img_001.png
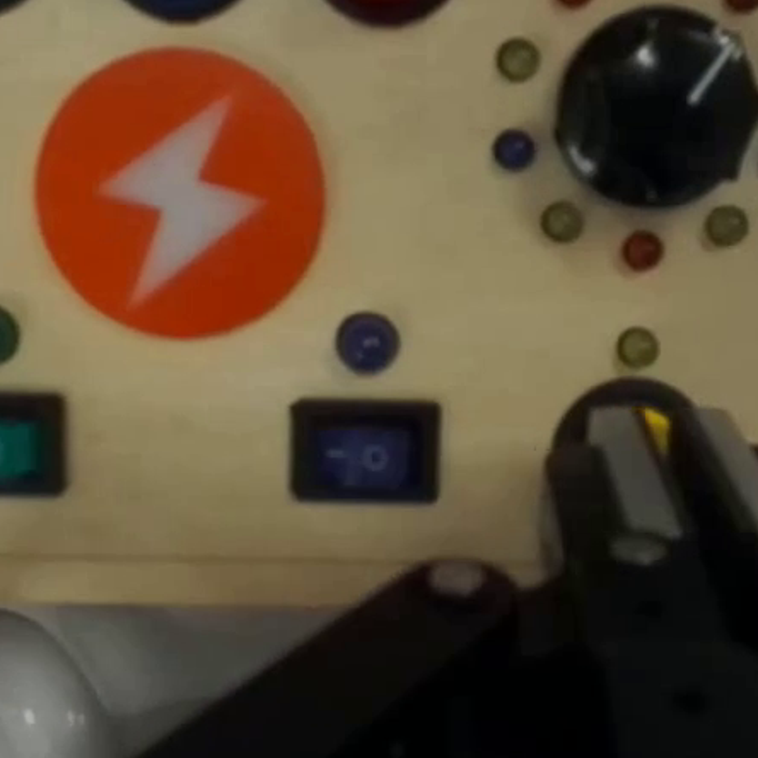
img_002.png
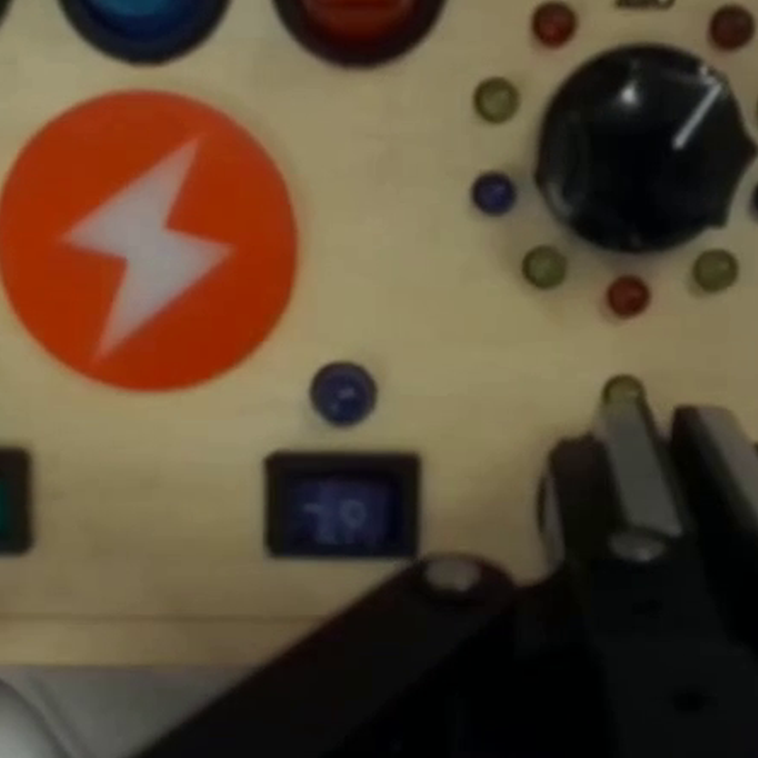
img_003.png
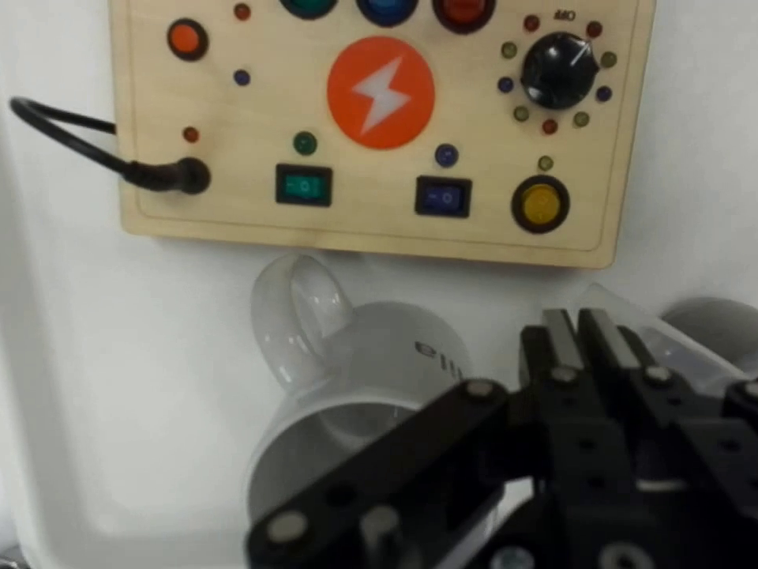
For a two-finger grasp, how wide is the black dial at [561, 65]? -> I'd estimate 1.0 inches.
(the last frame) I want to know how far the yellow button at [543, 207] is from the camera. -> Around 8.9 inches.
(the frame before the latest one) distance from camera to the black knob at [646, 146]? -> About 6.0 inches.
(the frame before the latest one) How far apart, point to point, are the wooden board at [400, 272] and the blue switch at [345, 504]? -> Looks like 1.3 inches.
